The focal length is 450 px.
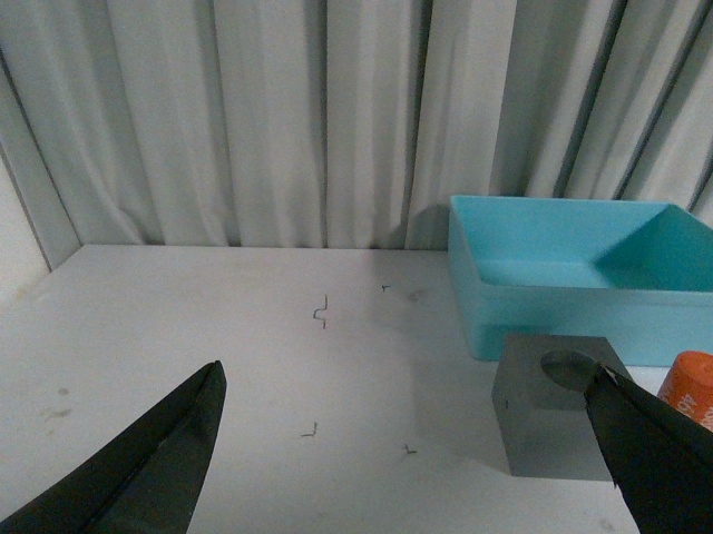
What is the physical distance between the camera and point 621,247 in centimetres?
63.9

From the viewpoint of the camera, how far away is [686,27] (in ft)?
1.654

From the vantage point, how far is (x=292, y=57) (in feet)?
1.747

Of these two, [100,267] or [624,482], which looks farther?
[100,267]

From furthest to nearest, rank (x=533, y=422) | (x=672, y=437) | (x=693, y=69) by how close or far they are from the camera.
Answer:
(x=693, y=69) > (x=533, y=422) > (x=672, y=437)

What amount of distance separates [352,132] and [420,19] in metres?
0.152

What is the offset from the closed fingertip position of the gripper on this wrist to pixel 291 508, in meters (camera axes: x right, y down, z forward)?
(-0.059, 0.159, 0.237)

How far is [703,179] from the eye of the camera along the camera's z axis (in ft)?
2.023

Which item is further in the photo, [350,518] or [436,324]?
[436,324]

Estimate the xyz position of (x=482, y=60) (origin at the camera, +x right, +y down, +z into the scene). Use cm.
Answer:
(14.9, -25.2, 52.1)

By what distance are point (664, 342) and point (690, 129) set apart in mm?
306

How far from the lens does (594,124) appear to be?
58.0cm

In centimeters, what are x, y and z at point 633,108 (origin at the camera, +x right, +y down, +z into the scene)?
(35.0, -20.9, 55.6)

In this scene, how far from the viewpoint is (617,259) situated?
0.649m

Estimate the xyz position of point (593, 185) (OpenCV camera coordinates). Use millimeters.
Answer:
(331, -124, 618)

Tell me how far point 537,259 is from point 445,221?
0.488ft

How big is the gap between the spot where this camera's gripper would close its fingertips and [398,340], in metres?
0.414

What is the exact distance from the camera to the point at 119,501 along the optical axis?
63mm

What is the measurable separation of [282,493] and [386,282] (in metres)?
0.324

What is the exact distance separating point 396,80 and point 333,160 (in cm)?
12.8

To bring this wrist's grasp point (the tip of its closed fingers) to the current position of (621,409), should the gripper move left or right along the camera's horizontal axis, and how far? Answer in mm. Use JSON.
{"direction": "right", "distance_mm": 44}

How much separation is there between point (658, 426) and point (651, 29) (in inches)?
23.59

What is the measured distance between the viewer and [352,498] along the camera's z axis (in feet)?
1.136

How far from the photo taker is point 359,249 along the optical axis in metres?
0.690

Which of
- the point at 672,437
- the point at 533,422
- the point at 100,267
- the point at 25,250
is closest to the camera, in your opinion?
the point at 672,437

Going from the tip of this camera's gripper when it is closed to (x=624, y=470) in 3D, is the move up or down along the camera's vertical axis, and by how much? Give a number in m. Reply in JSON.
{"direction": "down", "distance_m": 0.017}

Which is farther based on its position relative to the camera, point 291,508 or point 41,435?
point 41,435
